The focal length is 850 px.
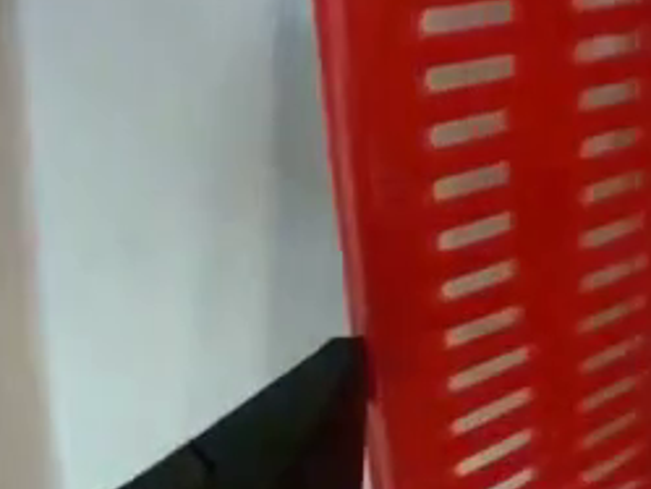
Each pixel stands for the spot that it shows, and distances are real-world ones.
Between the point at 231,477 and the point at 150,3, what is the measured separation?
0.311ft

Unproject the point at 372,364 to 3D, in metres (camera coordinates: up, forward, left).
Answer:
(-0.015, 0.105, -0.006)

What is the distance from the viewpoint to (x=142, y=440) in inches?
6.93

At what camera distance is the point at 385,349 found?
0.355 feet

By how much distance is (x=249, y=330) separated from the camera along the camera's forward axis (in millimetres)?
161

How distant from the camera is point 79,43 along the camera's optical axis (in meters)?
0.148

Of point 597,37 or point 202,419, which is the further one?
point 202,419

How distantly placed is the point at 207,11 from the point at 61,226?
50mm

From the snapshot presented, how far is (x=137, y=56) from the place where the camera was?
147 millimetres

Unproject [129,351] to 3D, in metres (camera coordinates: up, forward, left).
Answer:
(-0.020, 0.169, 0.037)

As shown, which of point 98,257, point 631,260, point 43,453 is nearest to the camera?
point 631,260

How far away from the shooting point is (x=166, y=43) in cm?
14.4

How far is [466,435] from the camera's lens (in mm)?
117

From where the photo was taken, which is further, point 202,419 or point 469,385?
point 202,419

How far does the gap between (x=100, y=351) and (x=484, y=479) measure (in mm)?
84

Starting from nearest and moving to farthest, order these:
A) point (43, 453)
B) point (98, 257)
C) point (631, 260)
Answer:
point (631, 260), point (98, 257), point (43, 453)

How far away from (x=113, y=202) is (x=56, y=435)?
54mm

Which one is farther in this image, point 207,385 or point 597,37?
point 207,385

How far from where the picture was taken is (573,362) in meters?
0.124

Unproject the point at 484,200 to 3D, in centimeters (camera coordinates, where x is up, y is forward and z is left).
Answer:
(0.6, 11.2, -2.2)

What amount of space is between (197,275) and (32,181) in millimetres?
34

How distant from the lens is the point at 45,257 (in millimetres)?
165
